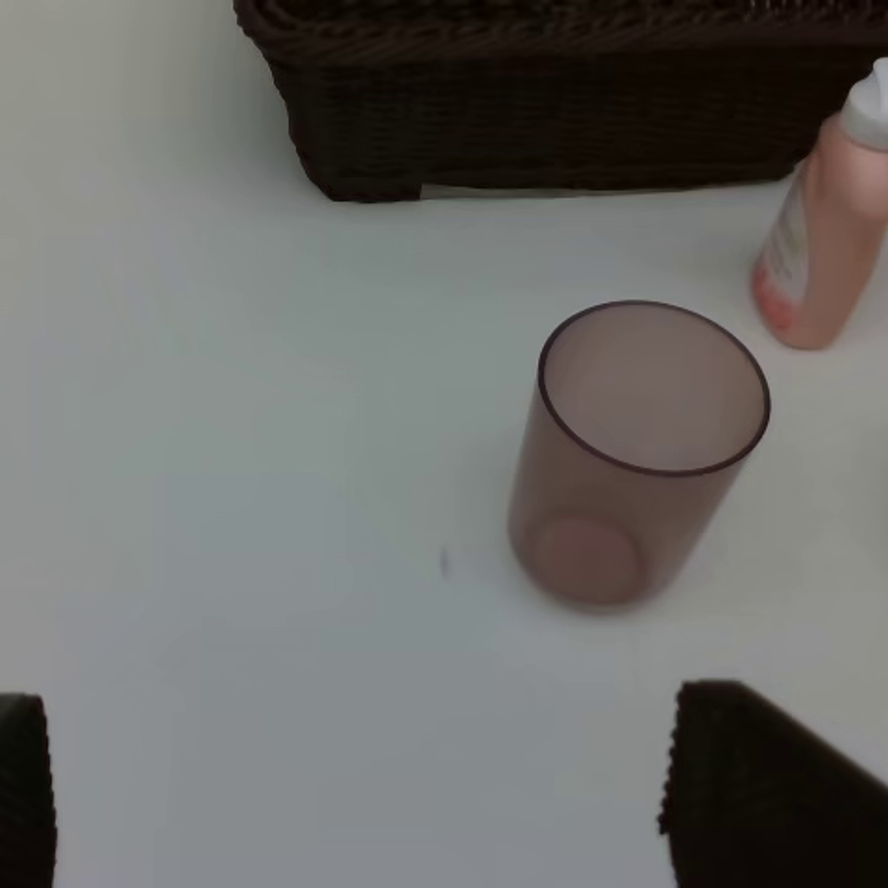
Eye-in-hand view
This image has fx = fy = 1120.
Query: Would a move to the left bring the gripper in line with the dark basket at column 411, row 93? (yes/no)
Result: no
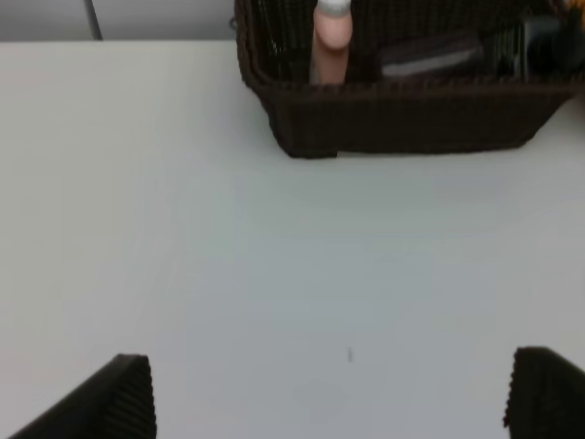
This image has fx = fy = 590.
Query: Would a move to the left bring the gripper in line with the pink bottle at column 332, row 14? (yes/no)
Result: no
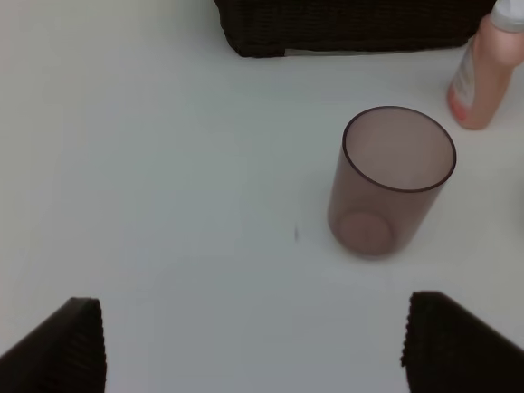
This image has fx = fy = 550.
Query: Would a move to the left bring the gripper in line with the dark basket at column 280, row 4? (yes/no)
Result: no
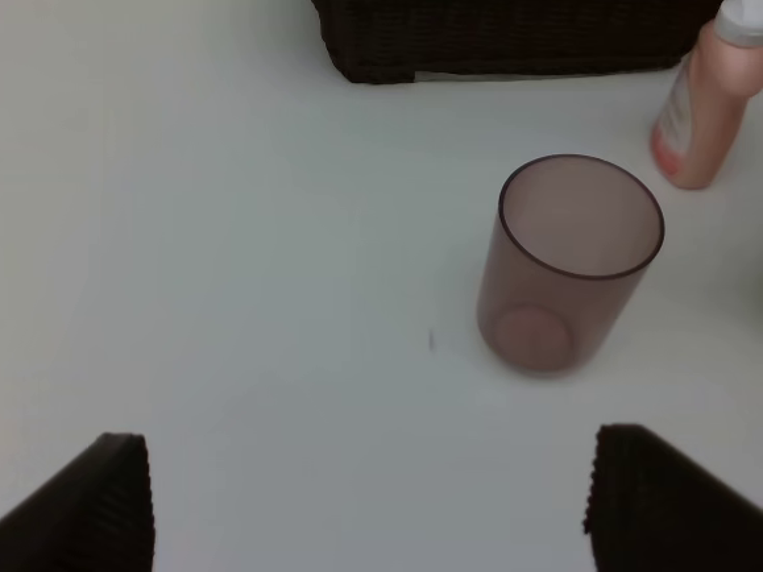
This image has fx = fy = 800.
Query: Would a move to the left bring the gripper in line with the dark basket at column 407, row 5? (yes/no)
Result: no
